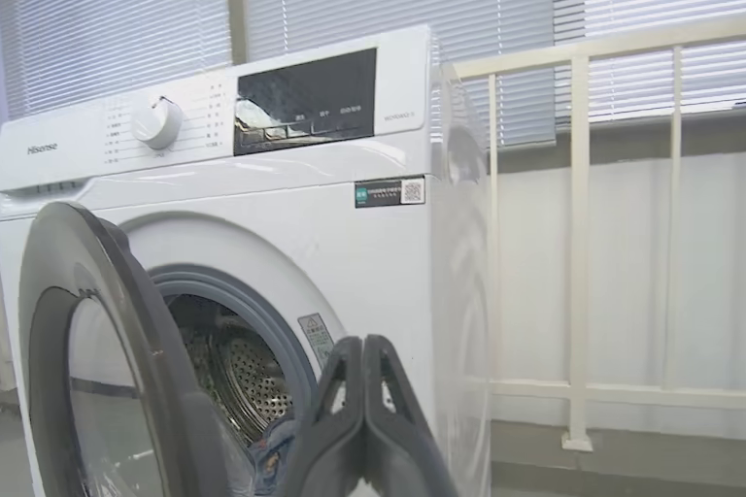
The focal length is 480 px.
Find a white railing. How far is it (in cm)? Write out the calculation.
Location: (658, 42)
Edge pixels: (713, 19), (743, 409)
Apparent size = sqrt((743 - 713)^2 + (409 - 19)^2) = 391 px
Actual size: about 85.5 cm
Distance = focal length * actual size / apparent size = 480 * 85.5 / 391 = 105.0 cm
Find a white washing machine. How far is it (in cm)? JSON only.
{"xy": [265, 228], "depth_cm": 46.9}
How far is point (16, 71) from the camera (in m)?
1.61
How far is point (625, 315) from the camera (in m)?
1.16
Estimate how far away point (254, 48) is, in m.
1.31
